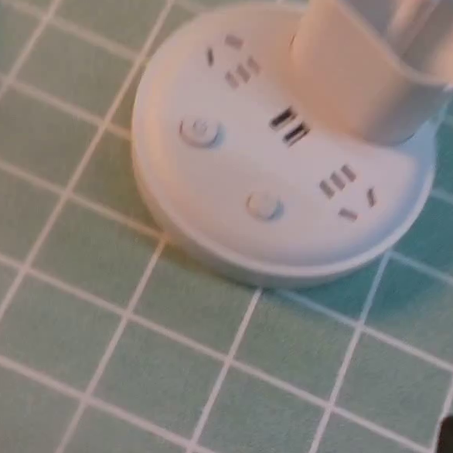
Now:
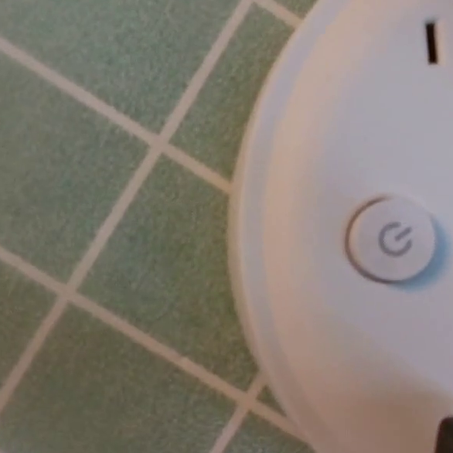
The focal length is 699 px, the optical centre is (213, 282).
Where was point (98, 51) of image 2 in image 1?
[70, 86]
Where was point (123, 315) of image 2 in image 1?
[95, 202]
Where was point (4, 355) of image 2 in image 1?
[37, 225]
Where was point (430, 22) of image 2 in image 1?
[209, 49]
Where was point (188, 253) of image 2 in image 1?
[124, 171]
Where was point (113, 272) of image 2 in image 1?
[88, 182]
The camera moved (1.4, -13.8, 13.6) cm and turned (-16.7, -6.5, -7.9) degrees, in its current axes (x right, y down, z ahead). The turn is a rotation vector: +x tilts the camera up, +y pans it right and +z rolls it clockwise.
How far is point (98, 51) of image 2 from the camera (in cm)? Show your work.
Same point in image 1: (70, 86)
Lens distortion: small
Corrected for the turn = (70, 86) rotated by (16.7, 6.5, 7.9) degrees = (184, -171)
Disparity in y = -171 - 51 = -222 px
Pixels from centre = -171 - 282 = -453 px
Depth = (focal length * move down - pixels from centre * move ahead) / disparity = (699 * (-13.8) - (-453) * 13.6) / (-222) = (-9646.2 - (-6160.8)) / (-222) = -3485.4 / (-222) = 15.7 cm
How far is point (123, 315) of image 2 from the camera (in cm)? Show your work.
Same point in image 1: (95, 202)
Lens distortion: small
Corrected for the turn = (95, 202) rotated by (16.7, 6.5, 7.9) degrees = (197, -27)
Disparity in y = -27 - 315 = -342 px
Pixels from centre = -27 - 282 = -309 px
Depth = (focal length * move down - pixels from centre * move ahead) / disparity = (699 * (-13.8) - (-309) * 13.6) / (-342) = (-9646.2 - (-4202.4)) / (-342) = -5443.8 / (-342) = 15.9 cm
